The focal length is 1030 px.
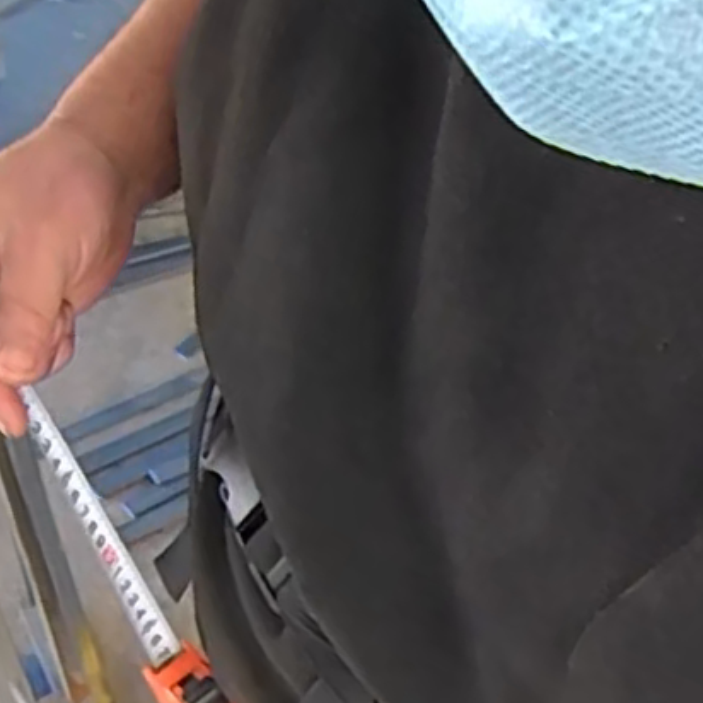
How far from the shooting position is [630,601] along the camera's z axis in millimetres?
246

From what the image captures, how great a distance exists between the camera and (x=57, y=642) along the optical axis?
4.061ft

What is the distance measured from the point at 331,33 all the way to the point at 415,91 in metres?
0.029

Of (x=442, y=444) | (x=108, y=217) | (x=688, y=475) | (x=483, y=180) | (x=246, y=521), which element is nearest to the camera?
(x=688, y=475)

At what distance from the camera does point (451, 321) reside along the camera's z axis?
10.74 inches

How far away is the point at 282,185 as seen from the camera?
11.92 inches

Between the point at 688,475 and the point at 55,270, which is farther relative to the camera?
the point at 55,270

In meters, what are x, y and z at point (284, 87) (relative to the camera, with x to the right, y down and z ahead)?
(-0.019, -0.074, 0.294)

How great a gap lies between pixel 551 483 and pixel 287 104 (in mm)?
129

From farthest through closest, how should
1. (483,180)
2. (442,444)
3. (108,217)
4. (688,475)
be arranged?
(108,217), (442,444), (483,180), (688,475)

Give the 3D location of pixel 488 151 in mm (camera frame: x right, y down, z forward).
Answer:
(33, -48, 252)

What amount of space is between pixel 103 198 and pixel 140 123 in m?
0.048

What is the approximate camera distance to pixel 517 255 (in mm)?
253

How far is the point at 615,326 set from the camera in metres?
0.239

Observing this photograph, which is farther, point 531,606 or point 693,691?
point 531,606

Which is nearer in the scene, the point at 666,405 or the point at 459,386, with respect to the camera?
the point at 666,405

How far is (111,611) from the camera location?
157.1 cm

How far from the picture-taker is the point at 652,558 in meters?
0.240

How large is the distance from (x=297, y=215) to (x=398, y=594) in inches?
4.72

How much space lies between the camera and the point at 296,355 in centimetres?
31.2

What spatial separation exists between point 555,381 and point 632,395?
0.022 meters

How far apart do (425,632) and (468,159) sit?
146 millimetres

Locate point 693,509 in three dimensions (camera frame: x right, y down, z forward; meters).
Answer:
(0.077, 0.036, 0.231)
